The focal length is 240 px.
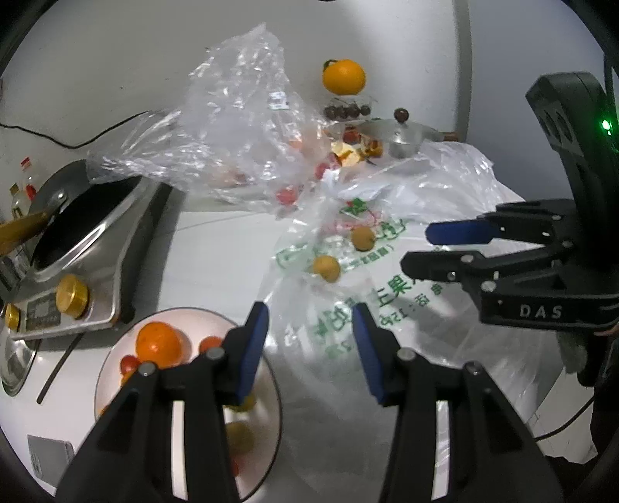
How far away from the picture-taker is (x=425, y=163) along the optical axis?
0.239m

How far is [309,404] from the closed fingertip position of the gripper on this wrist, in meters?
0.080

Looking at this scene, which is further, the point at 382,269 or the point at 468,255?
the point at 382,269

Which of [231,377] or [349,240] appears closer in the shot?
[231,377]

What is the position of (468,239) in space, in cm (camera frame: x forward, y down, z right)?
(14.4, -0.7, 11.7)

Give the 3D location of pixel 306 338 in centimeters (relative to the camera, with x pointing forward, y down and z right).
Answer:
(18.8, 7.4, -0.1)

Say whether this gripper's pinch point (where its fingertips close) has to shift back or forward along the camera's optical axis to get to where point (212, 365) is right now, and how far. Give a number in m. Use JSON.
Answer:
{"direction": "back", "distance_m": 0.061}

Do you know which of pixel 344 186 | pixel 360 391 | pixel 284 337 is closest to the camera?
pixel 360 391

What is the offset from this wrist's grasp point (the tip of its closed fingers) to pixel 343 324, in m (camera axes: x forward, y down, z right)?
(0.066, 0.029, 0.031)

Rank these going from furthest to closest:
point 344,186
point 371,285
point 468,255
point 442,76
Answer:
point 442,76 > point 344,186 > point 371,285 > point 468,255

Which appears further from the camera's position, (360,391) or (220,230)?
(220,230)

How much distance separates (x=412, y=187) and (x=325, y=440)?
0.878ft

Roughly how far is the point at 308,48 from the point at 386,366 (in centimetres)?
65.7

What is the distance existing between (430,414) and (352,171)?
24.7 cm

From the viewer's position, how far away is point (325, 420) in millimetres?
136

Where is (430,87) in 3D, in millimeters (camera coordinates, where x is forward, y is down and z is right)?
(590, -557, 423)

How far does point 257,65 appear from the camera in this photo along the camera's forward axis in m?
0.242

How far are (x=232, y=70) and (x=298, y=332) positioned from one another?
0.312 meters

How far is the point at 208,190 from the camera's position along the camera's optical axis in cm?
32.5

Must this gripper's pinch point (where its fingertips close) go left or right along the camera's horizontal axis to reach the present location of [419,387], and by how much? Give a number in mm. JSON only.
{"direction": "right", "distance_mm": 35}

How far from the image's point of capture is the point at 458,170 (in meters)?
0.243

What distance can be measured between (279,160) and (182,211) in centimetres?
21.1

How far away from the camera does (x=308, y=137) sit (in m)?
0.324

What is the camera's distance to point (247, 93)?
0.823ft

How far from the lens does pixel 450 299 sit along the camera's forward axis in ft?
0.649

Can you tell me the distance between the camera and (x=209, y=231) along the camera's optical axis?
320 millimetres

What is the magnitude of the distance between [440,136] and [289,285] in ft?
1.276
